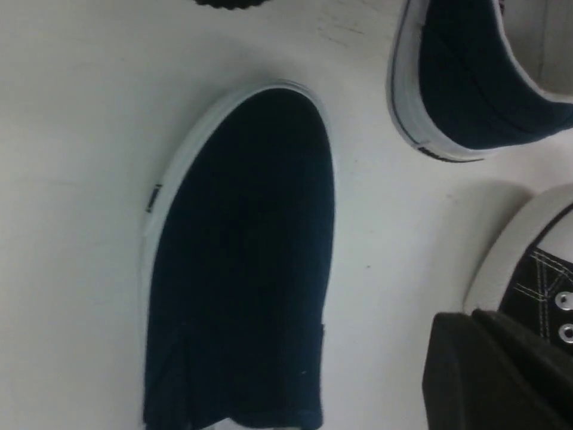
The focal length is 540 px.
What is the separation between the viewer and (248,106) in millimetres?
265

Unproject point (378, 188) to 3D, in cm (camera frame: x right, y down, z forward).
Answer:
(5.6, -1.6, 33.3)

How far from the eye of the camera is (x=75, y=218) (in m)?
0.271

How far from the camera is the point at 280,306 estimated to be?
22.3 centimetres

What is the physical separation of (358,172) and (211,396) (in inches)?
6.51

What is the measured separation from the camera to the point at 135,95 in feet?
0.938

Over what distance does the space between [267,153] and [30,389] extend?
0.163 metres

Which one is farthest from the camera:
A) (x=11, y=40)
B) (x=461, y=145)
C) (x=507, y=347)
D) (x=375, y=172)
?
(x=375, y=172)

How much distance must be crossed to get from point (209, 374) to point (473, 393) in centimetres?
15.0

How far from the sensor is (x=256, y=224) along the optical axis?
9.62 inches

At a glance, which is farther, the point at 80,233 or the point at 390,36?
the point at 390,36

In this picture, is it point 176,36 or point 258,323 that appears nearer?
point 258,323

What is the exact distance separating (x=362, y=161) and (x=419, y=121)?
10.6 cm

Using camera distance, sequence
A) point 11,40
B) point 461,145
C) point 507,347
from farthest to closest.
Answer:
1. point 11,40
2. point 461,145
3. point 507,347

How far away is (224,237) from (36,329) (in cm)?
10.7

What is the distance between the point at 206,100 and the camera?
0.982 ft

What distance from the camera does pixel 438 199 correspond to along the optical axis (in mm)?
347

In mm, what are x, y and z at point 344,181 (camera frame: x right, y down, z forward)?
(34, -20, 325)

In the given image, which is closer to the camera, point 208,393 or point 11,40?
point 208,393

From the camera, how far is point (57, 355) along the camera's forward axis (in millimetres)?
263

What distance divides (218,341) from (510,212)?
0.230 metres

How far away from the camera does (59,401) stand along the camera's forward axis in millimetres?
263

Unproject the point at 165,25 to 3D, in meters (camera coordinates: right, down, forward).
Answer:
(-0.067, -0.104, 0.295)
